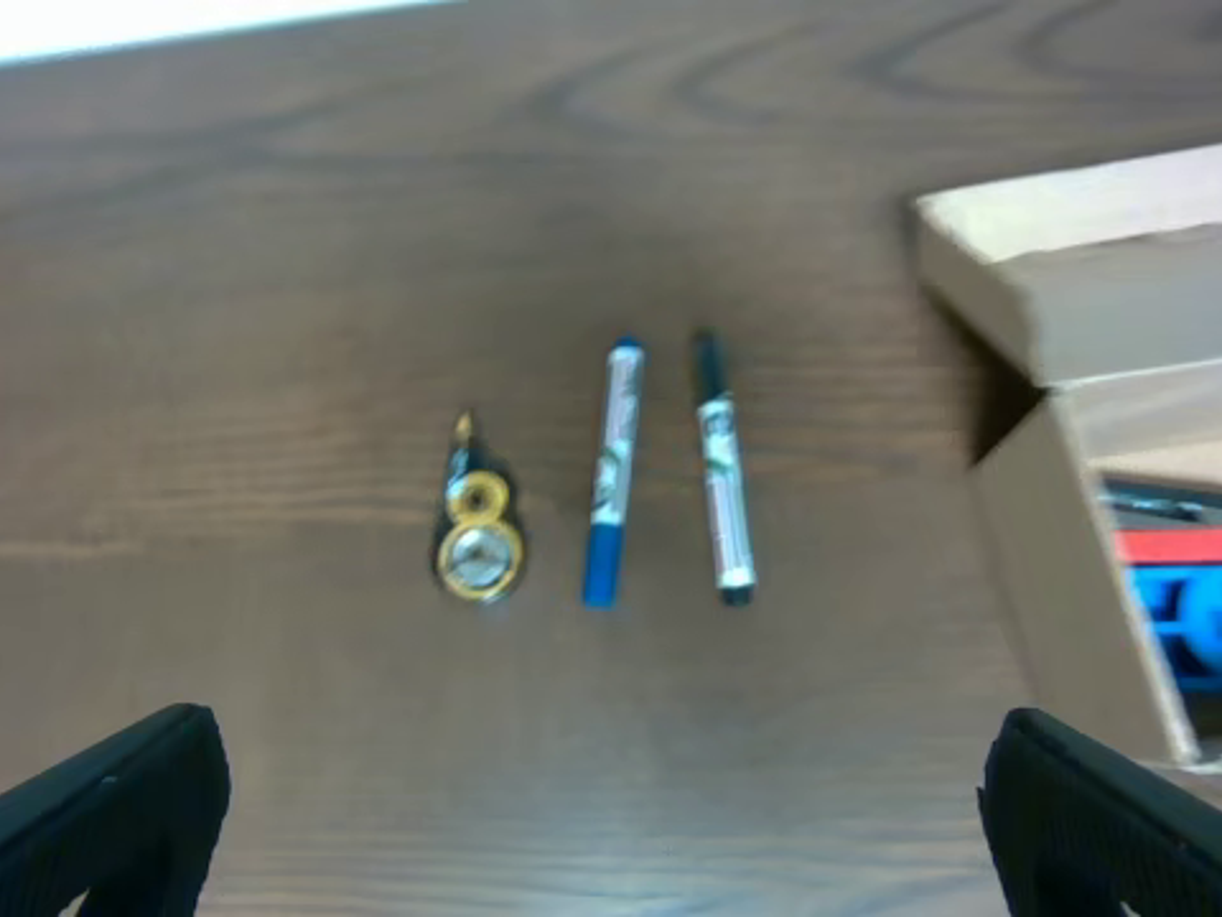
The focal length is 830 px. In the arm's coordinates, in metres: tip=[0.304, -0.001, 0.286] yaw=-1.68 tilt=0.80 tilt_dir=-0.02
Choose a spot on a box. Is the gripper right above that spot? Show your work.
Box: at (1177, 281)
Where the gripper would land: (647, 753)
Gap right in the picture ≈ 0.241 m
Gap up in the picture ≈ 0.203 m
Picture right, in the arm's axes = (cos(yaw), sin(yaw)) = (cos(-1.68), sin(-1.68)) = (-0.109, -0.994)
Picture up, in the arm's axes = (-sin(yaw), cos(yaw)) = (0.994, -0.109)
Move = gap right × picture right + gap up × picture up = 0.241 × (-0.109, -0.994) + 0.203 × (0.994, -0.109) = (0.176, -0.262) m
Target = tip + move = (0.304, -0.001) + (0.176, -0.262) = (0.480, -0.263) m
Length of the move = √(0.176² + (-0.262)²) = 0.316 m
Lined up (within 0.02 m)? 0.316 ≥ 0.02, so no
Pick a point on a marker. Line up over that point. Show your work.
Marker: at (719, 424)
Where the gripper would land: (647, 753)
Gap right in the picture ≈ 0.036 m
Gap up in the picture ≈ 0.154 m
Picture right, in the arm's axes = (cos(yaw), sin(yaw)) = (cos(-1.68), sin(-1.68)) = (-0.109, -0.994)
Picture up, in the arm's axes = (-sin(yaw), cos(yaw)) = (0.994, -0.109)
Move = gap right × picture right + gap up × picture up = 0.036 × (-0.109, -0.994) + 0.154 × (0.994, -0.109) = (0.149, -0.053) m
Target = tip + move = (0.304, -0.001) + (0.149, -0.053) = (0.453, -0.054) m
Length of the move = √(0.149² + (-0.053)²) = 0.158 m
Lined up before the move (within 0.02 m)? 0.158 ≥ 0.02, so no
